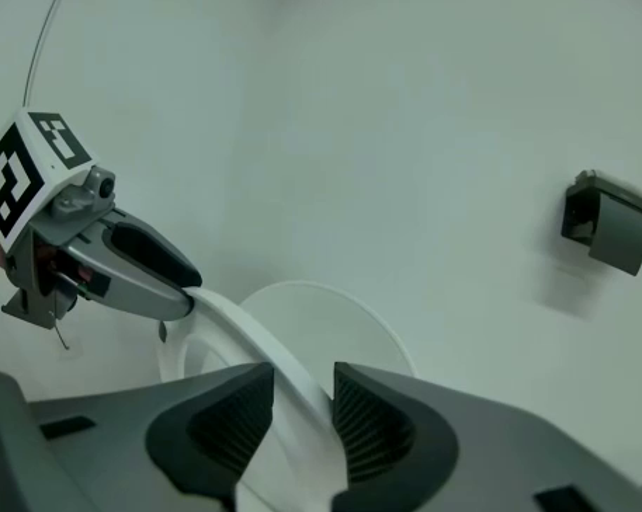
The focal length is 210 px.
Depth to pixel (448, 319), please. (Unit: millimetres) Answer in JSON.
Answer:
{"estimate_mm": 423}
Depth to pixel (287, 372), please. (Unit: millimetres) Answer in JSON.
Answer:
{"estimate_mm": 110}
Depth to pixel (387, 91), please. (Unit: millimetres) Answer in JSON.
Answer:
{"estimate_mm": 480}
Depth to pixel (261, 164), please. (Unit: millimetres) Answer in JSON.
Answer:
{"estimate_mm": 720}
Depth to pixel (187, 248), please. (Unit: millimetres) Answer in JSON.
Answer:
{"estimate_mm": 737}
Depth to pixel (455, 239), please. (Unit: millimetres) Answer in JSON.
Answer:
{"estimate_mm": 417}
the depth at pixel (253, 313), in millimetres? Answer in JSON.
Answer:
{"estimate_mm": 317}
